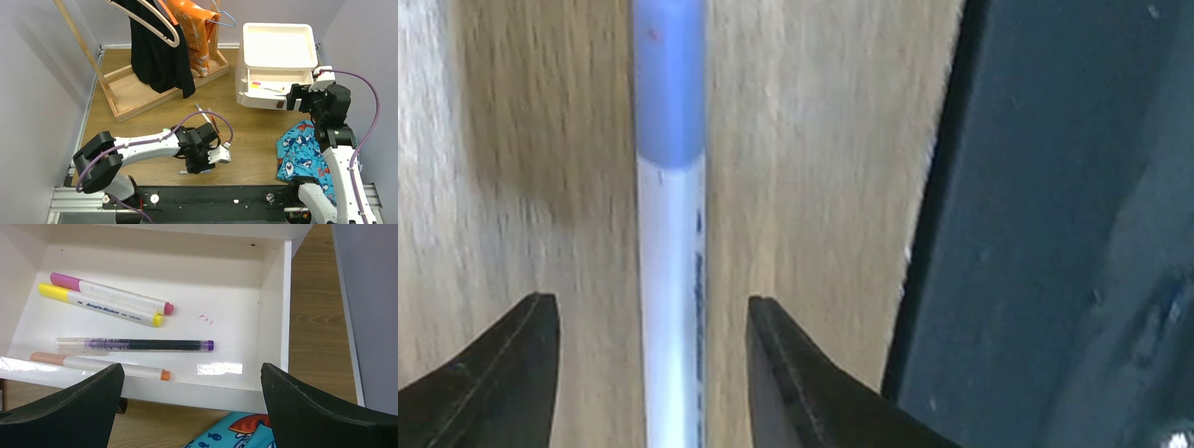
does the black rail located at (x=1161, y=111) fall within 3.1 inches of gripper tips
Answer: No
